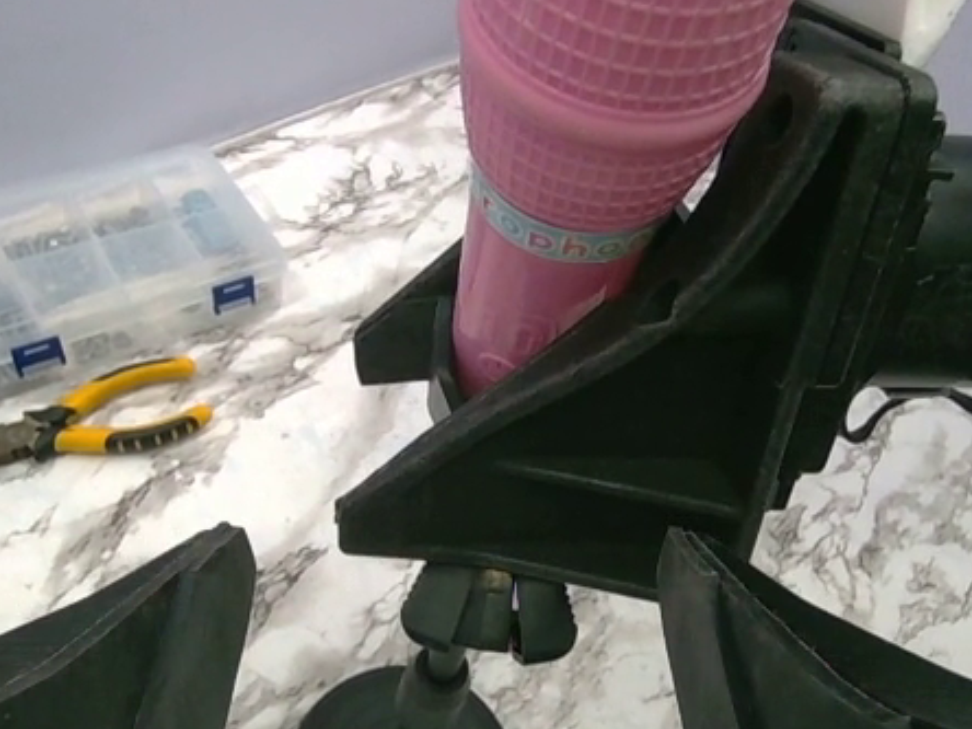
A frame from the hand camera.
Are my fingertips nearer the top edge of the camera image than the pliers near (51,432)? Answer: No.
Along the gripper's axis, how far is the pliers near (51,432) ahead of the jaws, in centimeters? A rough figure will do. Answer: Roughly 23 cm.
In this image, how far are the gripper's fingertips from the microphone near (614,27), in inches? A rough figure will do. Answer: Roughly 3 in.
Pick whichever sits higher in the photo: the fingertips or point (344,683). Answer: The fingertips.
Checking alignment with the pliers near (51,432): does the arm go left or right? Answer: Left.
